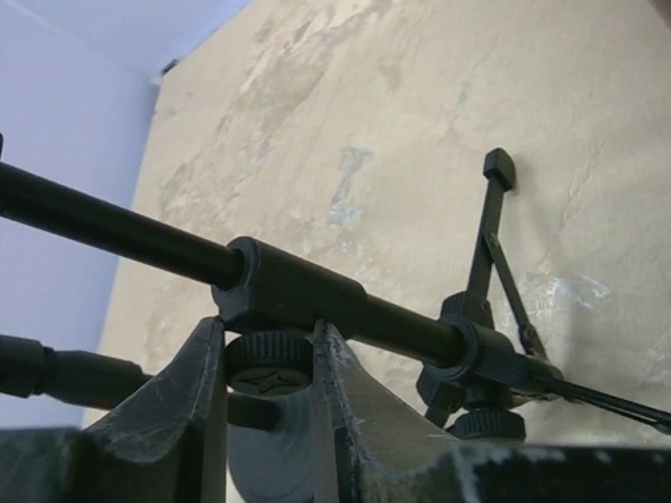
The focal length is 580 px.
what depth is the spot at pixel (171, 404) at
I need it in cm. Roughly 8.4 centimeters.
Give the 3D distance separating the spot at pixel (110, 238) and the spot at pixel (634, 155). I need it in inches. Roughly 8.4 inches.
